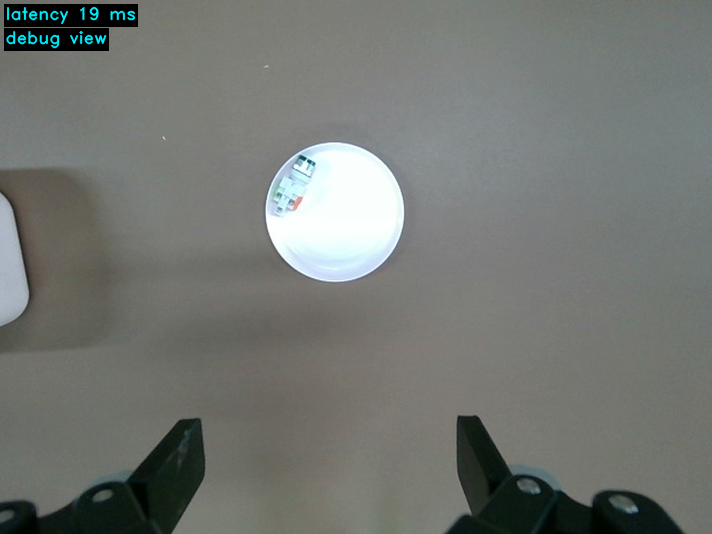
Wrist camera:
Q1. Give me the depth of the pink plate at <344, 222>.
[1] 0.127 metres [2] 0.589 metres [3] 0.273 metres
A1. [2]

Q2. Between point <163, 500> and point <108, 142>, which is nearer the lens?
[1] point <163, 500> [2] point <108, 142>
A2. [1]

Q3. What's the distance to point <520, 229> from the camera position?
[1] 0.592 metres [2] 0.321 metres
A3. [1]

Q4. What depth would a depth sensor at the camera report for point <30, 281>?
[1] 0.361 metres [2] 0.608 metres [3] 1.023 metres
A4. [2]

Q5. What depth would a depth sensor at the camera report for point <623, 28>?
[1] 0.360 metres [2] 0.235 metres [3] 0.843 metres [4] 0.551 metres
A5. [4]

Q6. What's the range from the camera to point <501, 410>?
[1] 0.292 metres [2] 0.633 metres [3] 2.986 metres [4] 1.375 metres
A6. [2]

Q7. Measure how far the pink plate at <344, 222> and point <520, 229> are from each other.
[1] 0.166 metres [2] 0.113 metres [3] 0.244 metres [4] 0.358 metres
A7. [3]

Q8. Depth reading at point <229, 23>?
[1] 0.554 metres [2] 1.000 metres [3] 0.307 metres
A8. [1]

